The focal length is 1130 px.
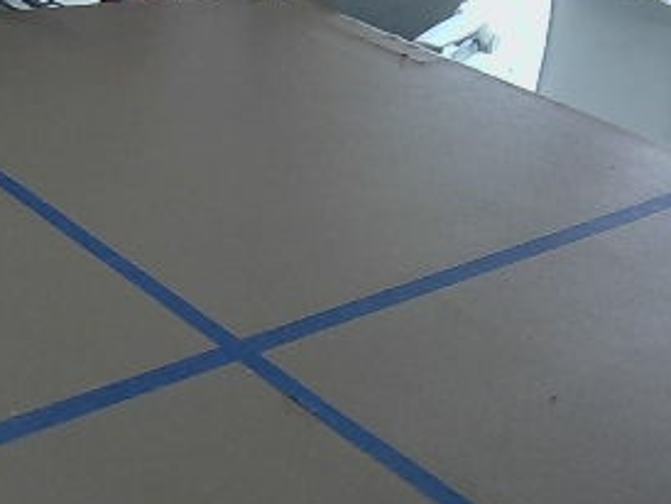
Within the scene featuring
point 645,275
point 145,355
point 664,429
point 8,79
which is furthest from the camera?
point 8,79

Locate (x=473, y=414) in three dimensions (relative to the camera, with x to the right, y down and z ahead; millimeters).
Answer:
(48, 57, 400)

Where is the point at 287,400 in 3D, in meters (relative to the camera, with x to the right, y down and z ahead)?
(-0.016, 0.051, 0.385)

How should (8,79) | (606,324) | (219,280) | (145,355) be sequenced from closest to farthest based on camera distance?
(145,355) → (219,280) → (606,324) → (8,79)

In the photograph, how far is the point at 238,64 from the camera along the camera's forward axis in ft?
2.454

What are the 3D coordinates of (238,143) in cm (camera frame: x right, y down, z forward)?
(-5.2, -5.9, 61.2)

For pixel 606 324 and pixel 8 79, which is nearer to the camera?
pixel 606 324

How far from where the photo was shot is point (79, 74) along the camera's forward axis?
26.49 inches

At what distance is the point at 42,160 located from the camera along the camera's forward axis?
0.539 metres

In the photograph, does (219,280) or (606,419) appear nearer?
(606,419)

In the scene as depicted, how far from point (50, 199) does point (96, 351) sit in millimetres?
133

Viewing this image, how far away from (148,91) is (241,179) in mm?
135

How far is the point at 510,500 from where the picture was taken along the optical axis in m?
0.358

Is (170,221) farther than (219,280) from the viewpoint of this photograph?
Yes

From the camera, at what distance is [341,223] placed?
538 mm

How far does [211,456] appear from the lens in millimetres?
347

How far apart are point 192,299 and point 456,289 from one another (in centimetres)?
12.1

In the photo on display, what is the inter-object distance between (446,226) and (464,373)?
144 millimetres

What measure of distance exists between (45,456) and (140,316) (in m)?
0.097

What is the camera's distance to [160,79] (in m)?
0.691

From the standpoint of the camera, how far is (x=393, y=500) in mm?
345

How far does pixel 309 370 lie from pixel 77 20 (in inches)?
18.12

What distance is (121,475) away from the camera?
328 millimetres
